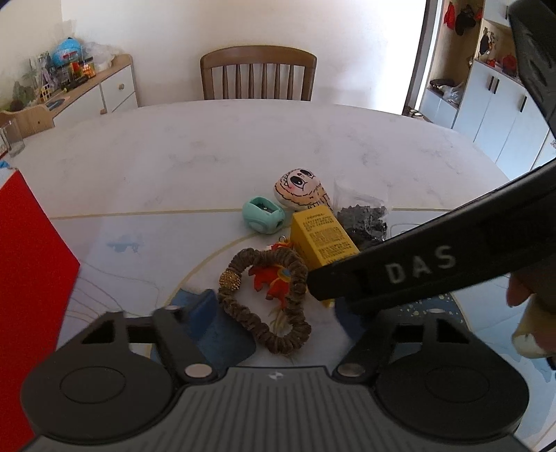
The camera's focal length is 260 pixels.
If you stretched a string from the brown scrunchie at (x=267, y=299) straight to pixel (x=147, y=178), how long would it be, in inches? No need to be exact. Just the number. 8
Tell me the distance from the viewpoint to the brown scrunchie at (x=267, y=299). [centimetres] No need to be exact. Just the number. 17
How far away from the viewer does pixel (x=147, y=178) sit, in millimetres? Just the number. 269
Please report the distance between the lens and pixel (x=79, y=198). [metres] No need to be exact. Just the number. 0.24
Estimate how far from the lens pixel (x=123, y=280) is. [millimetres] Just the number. 181
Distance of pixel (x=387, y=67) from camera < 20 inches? no
